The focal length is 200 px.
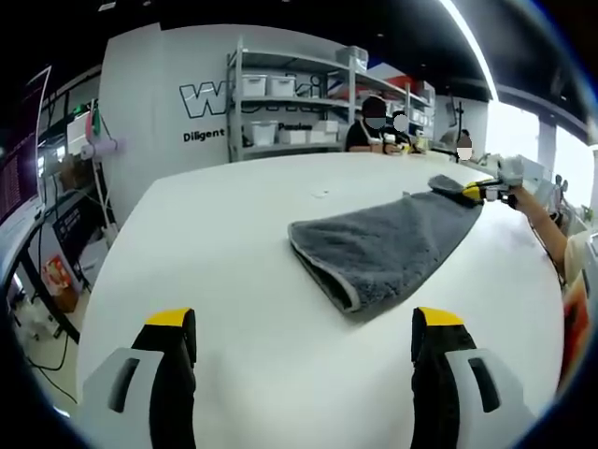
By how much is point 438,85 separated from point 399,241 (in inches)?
264.02

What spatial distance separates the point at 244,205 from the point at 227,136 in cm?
229.8

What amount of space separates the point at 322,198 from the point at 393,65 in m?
4.873

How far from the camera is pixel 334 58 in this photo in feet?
7.998

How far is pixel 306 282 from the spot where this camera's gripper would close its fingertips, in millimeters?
84

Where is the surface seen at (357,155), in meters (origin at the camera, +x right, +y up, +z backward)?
(0.311, 0.393, -1.056)

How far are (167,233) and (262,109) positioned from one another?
2587mm

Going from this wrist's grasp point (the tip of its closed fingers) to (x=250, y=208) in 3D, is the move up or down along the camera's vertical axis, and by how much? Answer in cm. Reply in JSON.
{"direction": "up", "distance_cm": 8.3}

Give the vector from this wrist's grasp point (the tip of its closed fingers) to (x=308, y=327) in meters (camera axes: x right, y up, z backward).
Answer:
(0.008, -0.040, -0.032)

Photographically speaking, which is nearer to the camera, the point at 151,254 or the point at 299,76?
the point at 151,254

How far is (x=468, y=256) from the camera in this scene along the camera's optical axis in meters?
0.229

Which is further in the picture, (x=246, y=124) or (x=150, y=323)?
(x=246, y=124)

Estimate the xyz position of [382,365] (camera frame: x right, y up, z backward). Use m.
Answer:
(0.063, -0.111, -0.118)

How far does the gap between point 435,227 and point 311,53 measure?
331.9 cm

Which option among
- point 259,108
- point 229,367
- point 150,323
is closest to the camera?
point 150,323

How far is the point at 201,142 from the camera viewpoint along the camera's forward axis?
2.093 metres

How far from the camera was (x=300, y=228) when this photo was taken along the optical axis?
27.2 cm

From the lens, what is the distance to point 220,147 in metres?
2.241

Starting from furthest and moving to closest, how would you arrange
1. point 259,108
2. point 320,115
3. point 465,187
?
point 320,115, point 259,108, point 465,187

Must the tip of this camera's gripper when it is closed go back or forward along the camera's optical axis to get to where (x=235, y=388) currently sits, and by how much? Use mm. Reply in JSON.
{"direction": "back", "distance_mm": 23}

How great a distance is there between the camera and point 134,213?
37.4cm

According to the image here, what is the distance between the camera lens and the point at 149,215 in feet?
1.184

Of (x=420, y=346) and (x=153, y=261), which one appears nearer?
(x=420, y=346)

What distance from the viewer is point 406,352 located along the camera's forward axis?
0.408ft

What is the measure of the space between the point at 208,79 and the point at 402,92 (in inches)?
126.36

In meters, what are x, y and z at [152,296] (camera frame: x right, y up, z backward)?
(-0.172, -0.083, -0.168)

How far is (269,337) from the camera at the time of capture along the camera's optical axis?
5.77 inches
